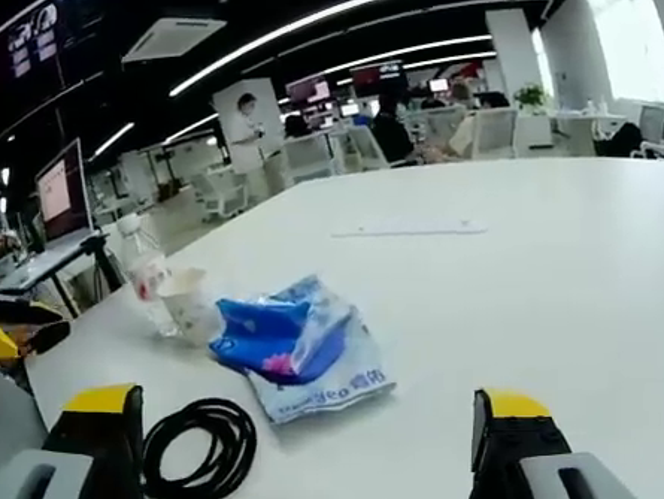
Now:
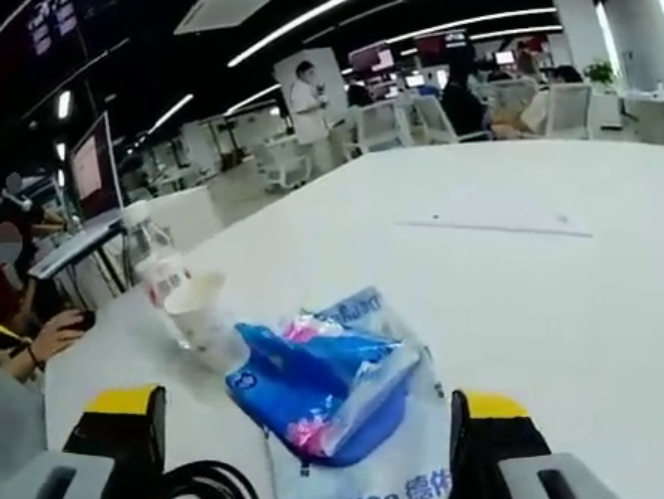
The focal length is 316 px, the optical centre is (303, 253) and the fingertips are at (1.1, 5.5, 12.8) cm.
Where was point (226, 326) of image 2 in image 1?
[208, 306]
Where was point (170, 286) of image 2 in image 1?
[158, 281]
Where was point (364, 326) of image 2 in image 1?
[310, 300]
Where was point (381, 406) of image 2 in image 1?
[327, 339]
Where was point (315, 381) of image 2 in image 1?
[280, 333]
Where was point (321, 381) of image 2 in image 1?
[284, 332]
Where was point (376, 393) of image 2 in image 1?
[323, 332]
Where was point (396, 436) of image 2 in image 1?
[340, 358]
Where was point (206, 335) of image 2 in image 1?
[193, 312]
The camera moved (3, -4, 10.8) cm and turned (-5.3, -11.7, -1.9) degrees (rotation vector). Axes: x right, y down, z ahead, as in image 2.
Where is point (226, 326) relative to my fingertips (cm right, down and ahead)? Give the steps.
Match in image 1: (208, 306)
Lens distortion: small
Corrected for the turn = (208, 306) rotated by (5.3, 11.7, 1.9) degrees = (275, 273)
Disparity in y = 273 - 326 = -53 px
Pixels from centre = 273 - 253 = 20 px
Depth = (focal length * move down - pixels from centre * move ahead) / disparity = (316 * (-4) - 20 * 10.8) / (-53) = (-1264 - 216) / (-53) = -1480 / (-53) = 27.9 cm
Right of the camera: about -7.1 cm
Down from the camera: about 6.7 cm
Offset = (right, down, depth) - fingertips = (-7.1, 6.7, 27.9) - (1.1, 5.5, 12.8) = (-8.2, 1.2, 15.1) cm
Is that point where the fingertips would close? no
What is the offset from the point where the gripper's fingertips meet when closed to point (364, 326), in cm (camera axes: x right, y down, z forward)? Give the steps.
Match in image 1: (310, 300)
Lens distortion: small
Corrected for the turn = (310, 300) rotated by (5.3, 11.7, 1.9) degrees = (374, 272)
Disparity in y = 272 - 326 = -54 px
Pixels from centre = 272 - 253 = 19 px
Depth = (focal length * move down - pixels from centre * move ahead) / disparity = (316 * (-4) - 19 * 10.8) / (-54) = (-1264 - 205.2) / (-54) = -1469.2 / (-54) = 27.2 cm
Right of the camera: about 5.4 cm
Down from the camera: about 6.4 cm
Offset = (right, down, depth) - fingertips = (5.4, 6.4, 27.2) - (1.1, 5.5, 12.8) = (4.3, 0.9, 14.4) cm
Is that point where the fingertips would close? no
